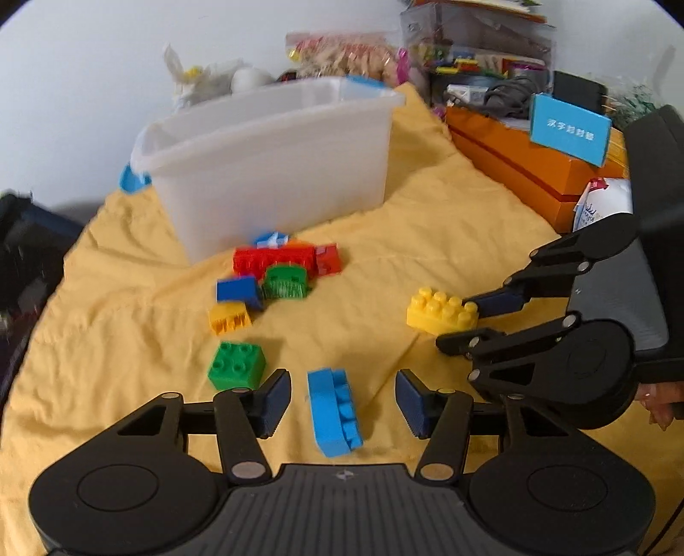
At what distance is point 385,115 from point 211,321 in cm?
24.6

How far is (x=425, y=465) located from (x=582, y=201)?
36.8cm

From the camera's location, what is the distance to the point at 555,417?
0.241ft

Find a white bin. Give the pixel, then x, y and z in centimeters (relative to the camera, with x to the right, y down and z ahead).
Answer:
(273, 171), at (-5.9, -11.7, 26.1)

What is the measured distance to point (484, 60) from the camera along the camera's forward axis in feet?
1.448

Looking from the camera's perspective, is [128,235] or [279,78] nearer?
[128,235]

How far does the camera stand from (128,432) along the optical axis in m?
0.069

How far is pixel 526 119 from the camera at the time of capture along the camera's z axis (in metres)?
0.354

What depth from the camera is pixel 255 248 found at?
0.269 metres

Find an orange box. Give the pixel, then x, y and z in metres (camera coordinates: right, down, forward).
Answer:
[513, 171], at (0.229, -0.176, 0.351)

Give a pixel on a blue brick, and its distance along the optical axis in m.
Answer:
[333, 411], 0.157 m

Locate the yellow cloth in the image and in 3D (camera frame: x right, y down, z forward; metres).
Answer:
(427, 239), at (0.083, -0.061, 0.292)

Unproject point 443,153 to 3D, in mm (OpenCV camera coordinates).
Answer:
(154, -225, 421)

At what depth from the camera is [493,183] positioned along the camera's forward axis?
363 millimetres

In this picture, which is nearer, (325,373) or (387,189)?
(325,373)

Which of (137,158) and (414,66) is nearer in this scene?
(137,158)

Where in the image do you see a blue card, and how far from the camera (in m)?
(570, 128), 0.237 m

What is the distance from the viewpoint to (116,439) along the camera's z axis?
61mm

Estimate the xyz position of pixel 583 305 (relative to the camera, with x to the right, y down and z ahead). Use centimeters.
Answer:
(10.9, 0.1, 11.3)

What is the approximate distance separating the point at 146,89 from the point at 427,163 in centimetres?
69.3

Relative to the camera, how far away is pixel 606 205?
236mm

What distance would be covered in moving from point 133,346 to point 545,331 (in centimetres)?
28.1
